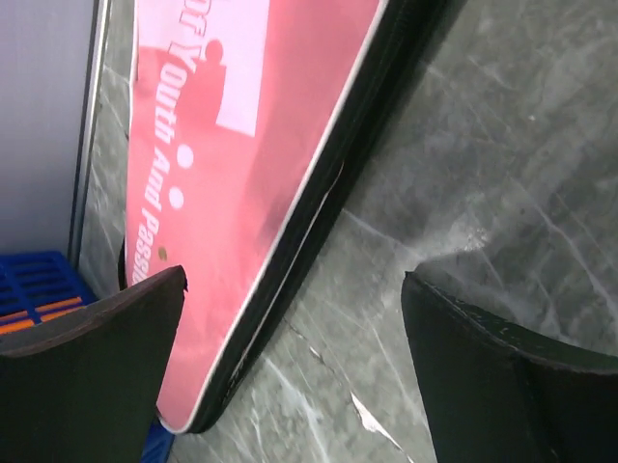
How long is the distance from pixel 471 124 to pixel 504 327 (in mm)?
69

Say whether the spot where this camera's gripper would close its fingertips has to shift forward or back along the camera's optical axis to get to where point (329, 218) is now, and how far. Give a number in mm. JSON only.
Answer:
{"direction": "forward", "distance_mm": 19}

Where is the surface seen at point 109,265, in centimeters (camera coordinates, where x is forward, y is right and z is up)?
(33.0, -17.4, -2.8)

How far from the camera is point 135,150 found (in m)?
0.225

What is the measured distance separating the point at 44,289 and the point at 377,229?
32.5cm

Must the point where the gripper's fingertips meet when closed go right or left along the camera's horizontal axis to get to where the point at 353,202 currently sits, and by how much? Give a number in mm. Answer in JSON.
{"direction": "right", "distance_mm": 26}

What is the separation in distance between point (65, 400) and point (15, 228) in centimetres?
35.3

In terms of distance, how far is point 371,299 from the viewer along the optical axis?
16.6cm

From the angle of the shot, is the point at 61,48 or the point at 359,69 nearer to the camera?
the point at 359,69

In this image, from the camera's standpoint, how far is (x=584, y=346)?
0.118m

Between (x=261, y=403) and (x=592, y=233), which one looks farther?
(x=261, y=403)

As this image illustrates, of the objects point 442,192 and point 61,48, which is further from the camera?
point 61,48

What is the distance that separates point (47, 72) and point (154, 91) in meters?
0.145

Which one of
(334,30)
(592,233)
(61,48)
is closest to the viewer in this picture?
(592,233)

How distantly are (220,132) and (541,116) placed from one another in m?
0.131

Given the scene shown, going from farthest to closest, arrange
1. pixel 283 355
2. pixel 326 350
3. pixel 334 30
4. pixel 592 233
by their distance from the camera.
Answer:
pixel 283 355 > pixel 326 350 > pixel 334 30 > pixel 592 233

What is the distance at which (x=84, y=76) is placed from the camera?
0.302m

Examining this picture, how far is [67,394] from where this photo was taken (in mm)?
78

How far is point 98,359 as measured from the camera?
88mm

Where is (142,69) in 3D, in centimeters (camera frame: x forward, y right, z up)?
(20.6, -9.1, 9.0)

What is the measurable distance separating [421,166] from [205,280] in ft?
0.419

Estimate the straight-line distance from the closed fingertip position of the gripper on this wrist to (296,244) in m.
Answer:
0.024

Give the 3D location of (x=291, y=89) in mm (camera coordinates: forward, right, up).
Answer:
(150, -7, 58)

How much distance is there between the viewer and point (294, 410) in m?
0.215

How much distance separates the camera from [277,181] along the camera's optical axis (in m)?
0.163

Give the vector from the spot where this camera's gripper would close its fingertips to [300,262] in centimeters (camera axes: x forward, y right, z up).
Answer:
(3.0, 0.3, 0.4)

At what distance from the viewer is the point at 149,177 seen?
0.218 m
